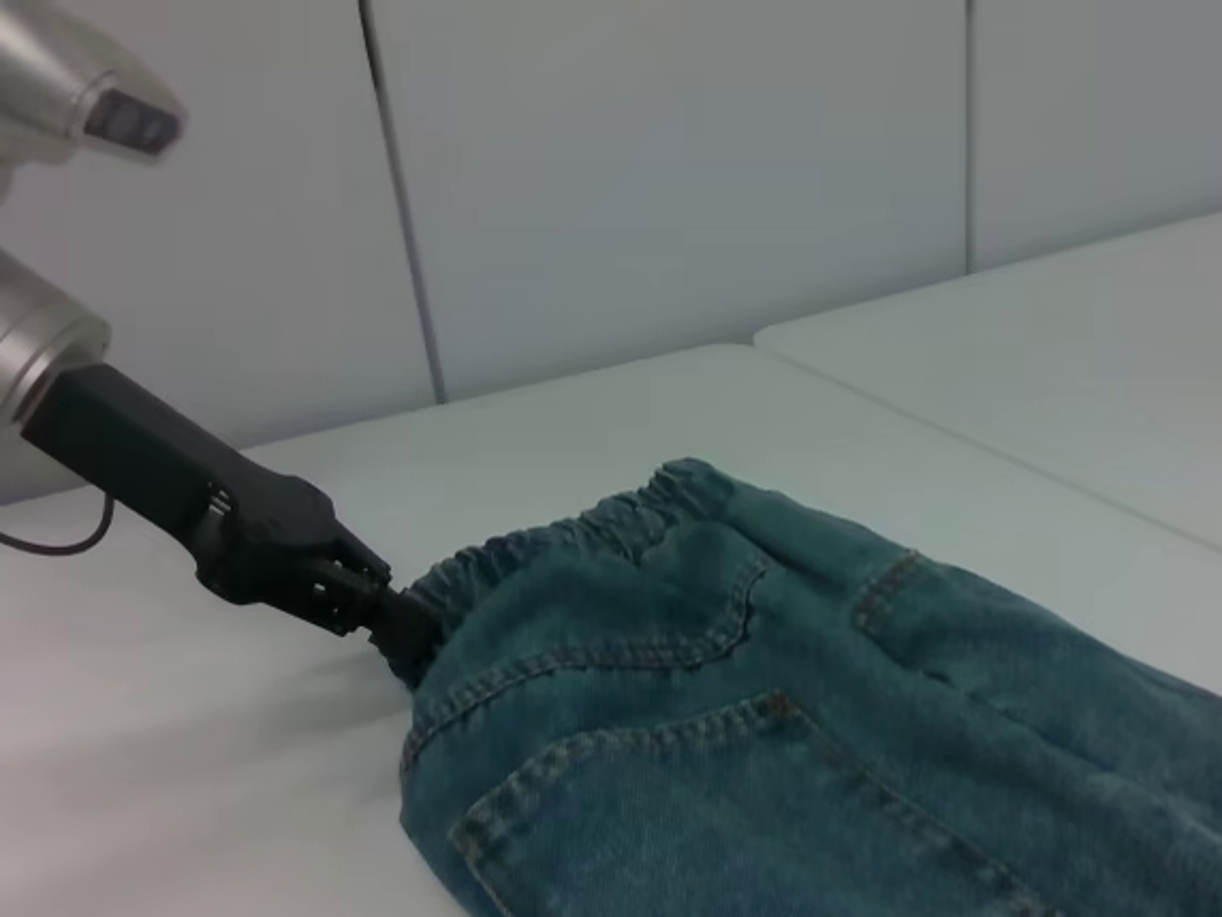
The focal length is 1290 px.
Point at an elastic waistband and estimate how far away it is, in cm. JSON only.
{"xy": [686, 490], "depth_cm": 50.7}
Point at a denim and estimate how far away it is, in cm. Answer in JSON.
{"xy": [748, 764], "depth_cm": 38.7}
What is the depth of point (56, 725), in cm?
47.9
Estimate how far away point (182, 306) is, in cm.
71.3
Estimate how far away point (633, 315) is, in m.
0.83
